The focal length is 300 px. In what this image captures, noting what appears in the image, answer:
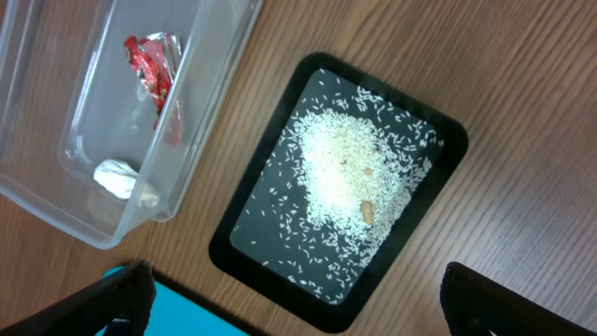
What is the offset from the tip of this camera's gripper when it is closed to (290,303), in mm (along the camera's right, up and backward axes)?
(-6, -142, -293)

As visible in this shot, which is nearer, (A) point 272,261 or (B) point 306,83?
(B) point 306,83

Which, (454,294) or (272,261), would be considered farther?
(272,261)

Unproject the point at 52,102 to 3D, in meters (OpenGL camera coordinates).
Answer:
(-0.340, 0.090, -0.419)

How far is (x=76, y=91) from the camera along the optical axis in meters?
0.401

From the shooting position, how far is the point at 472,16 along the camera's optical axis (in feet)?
1.004

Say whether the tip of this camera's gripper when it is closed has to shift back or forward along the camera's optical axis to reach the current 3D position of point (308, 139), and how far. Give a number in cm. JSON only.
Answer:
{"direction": "forward", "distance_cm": 25.9}

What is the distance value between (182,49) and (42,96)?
23.1cm

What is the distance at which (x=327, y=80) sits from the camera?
33.9 cm

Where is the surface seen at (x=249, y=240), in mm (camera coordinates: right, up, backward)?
(-59, -95, -389)

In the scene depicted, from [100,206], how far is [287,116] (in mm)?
271

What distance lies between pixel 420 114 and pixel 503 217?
0.479 ft

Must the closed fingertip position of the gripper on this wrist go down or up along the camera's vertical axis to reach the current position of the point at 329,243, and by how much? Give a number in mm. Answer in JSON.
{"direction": "down", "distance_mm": 58}

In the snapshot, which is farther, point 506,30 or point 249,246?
point 249,246

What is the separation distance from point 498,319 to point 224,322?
413 millimetres

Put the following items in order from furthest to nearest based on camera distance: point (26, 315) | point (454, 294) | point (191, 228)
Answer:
point (26, 315), point (191, 228), point (454, 294)

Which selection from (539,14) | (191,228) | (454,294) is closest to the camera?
(454,294)

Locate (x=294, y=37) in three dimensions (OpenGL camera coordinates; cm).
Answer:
(-0.2, 14.7, -34.4)

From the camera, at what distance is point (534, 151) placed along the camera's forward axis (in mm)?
313

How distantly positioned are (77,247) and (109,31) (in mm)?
315

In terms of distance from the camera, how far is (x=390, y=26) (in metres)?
0.322

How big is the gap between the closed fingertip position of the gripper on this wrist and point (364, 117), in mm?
270

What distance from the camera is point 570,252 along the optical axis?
12.65 inches

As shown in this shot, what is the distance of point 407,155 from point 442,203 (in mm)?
68

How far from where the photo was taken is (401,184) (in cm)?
34.1

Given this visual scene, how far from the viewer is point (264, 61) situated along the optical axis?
35.4cm

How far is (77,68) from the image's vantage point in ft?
1.318
